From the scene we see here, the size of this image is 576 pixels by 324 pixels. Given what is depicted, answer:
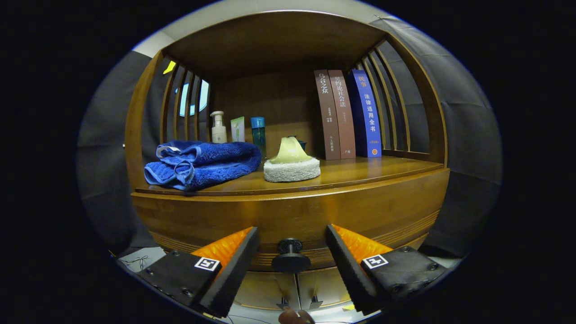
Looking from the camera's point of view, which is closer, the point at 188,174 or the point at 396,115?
the point at 188,174

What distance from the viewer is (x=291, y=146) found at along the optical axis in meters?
0.183

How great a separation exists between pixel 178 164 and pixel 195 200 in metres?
0.062

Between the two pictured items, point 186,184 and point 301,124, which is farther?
point 301,124

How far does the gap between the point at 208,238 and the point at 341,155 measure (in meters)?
0.314

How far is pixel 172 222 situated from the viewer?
131mm

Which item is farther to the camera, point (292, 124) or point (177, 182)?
point (292, 124)

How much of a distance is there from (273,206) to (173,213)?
132mm

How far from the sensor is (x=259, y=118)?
14.57 inches

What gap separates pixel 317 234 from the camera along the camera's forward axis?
0.434 feet

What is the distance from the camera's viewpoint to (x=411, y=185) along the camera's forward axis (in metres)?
0.125

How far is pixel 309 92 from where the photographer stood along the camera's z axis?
0.438m

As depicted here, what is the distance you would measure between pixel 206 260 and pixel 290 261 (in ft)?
0.220

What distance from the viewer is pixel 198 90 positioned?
33.0 cm

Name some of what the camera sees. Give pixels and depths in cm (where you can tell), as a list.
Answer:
- desk (360, 173): 16.8 cm
- drawer knob (290, 256)

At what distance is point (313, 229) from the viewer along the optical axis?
0.431 ft

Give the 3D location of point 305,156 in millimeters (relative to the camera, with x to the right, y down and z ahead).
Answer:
(18, -16, 177)

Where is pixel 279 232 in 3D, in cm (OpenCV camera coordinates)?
(-1.2, 7.3, 13.1)
